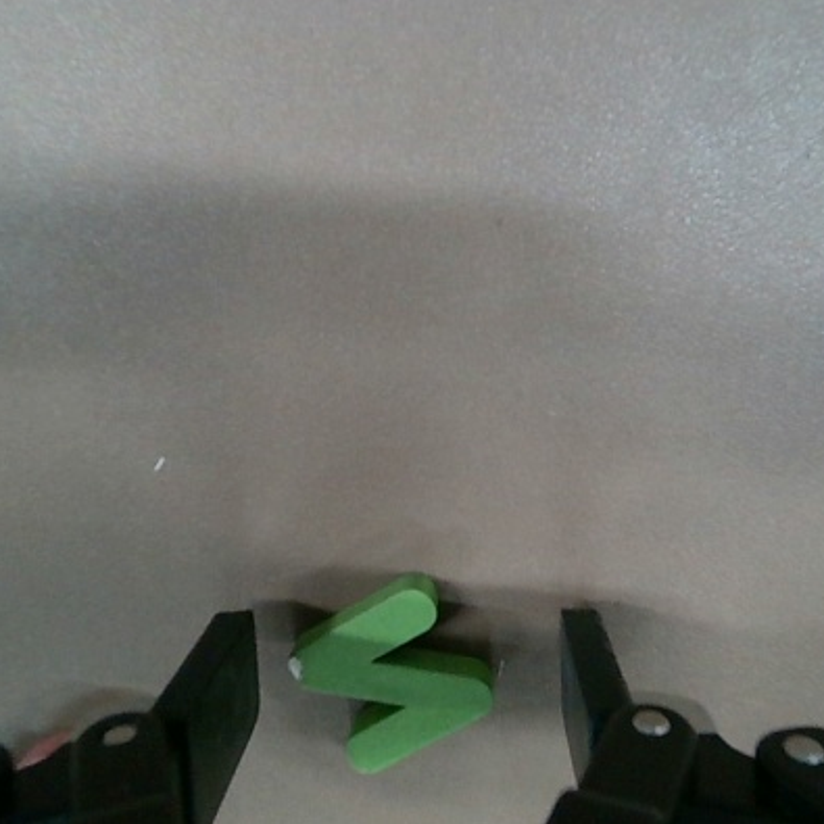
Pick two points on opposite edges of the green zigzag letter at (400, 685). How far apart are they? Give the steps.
True span ≈ 3.0 cm
Endpoints: (353, 606), (433, 741)
Span in pixels = √((433 − 353)² + (741 − 606)²) = 157 px
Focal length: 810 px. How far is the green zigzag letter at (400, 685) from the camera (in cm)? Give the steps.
Distance from the camera = focal length × true span / span in pixels = 810 × 3.0 / 157 = 15.5 cm
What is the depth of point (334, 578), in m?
0.157
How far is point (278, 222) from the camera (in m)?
0.146
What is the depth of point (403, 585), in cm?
15.2
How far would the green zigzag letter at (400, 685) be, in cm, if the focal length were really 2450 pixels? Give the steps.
Distance from the camera = focal length × true span / span in pixels = 2450 × 3.0 / 157 = 46.8 cm
